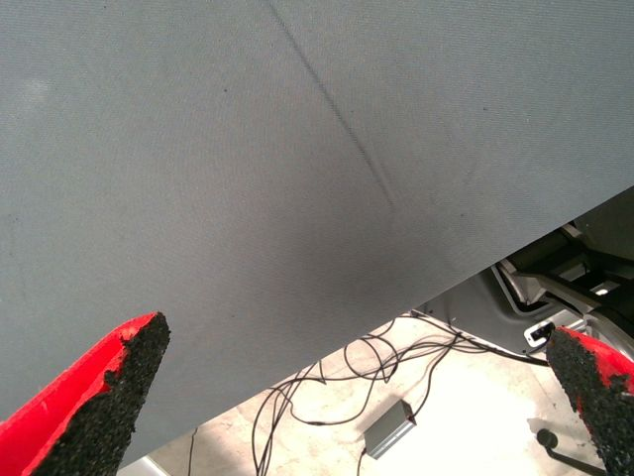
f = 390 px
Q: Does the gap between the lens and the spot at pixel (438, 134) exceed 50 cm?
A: No.
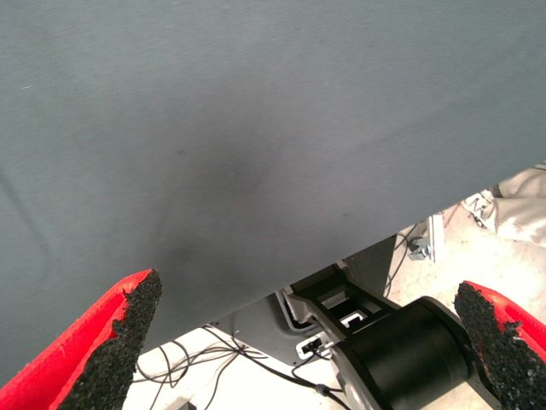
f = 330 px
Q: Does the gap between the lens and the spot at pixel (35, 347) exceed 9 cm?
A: Yes.
